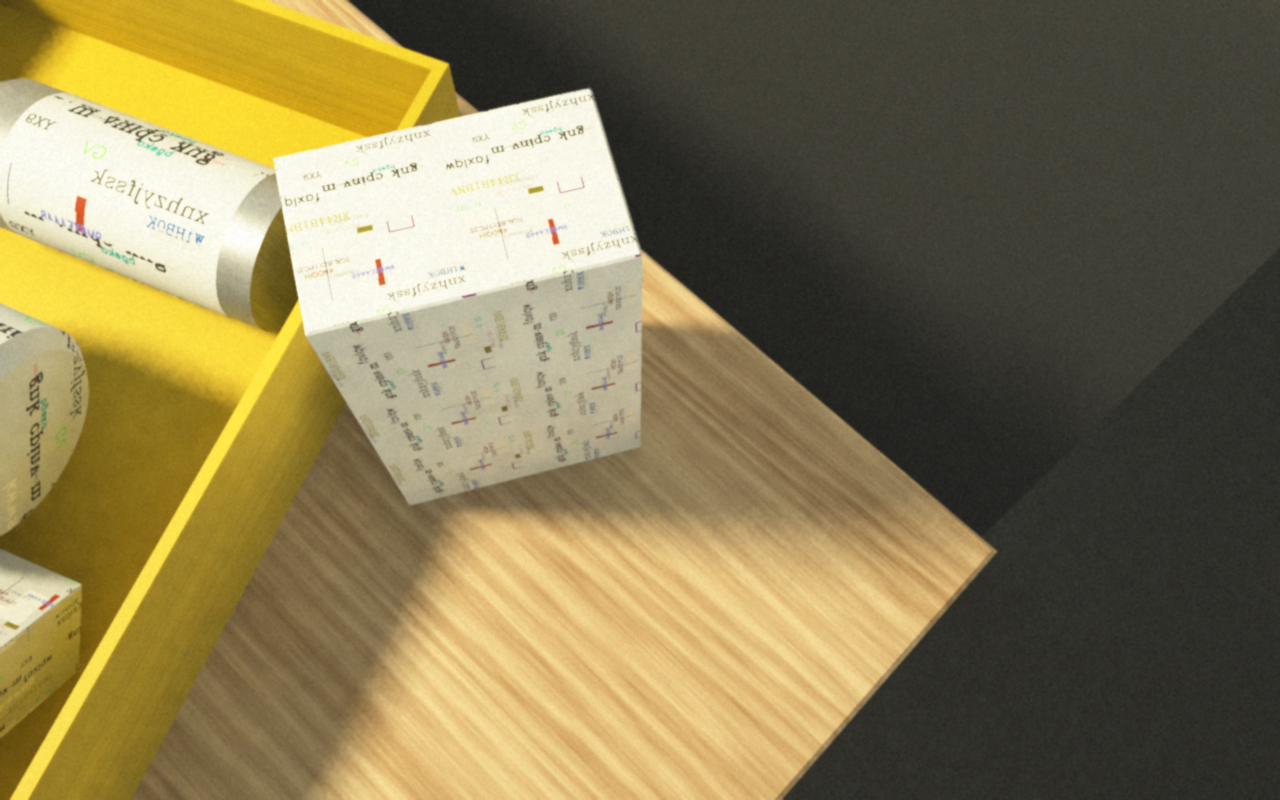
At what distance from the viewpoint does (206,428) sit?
0.489 meters

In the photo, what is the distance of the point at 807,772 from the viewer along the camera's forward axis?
1.118 m

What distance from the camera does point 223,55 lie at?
527mm

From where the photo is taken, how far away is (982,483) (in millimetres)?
1042

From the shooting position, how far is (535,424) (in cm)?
43.5

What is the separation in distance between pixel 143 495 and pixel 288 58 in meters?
0.193

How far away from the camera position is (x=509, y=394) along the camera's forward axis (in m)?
0.403

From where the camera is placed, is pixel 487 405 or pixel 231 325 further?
pixel 231 325

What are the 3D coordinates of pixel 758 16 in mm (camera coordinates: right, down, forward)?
(79, -257, 793)

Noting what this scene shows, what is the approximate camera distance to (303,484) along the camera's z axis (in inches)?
19.04

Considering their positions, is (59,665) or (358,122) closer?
(59,665)

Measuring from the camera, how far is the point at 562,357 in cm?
38.7

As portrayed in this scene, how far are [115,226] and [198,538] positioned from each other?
0.446 feet

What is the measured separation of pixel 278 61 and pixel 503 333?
0.229m

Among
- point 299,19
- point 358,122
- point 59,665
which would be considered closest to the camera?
point 59,665

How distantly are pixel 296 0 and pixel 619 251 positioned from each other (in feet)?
1.062

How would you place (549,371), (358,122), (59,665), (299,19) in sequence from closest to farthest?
1. (549,371)
2. (59,665)
3. (299,19)
4. (358,122)

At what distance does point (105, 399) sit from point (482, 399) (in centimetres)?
19.3

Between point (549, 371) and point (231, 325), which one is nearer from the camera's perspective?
point (549, 371)

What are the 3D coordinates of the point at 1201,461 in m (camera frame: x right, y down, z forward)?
(0.585, 0.064, 1.235)

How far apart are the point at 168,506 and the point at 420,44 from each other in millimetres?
918

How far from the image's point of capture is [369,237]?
1.113ft

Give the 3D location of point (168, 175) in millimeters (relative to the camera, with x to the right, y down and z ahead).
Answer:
(-183, -87, 461)
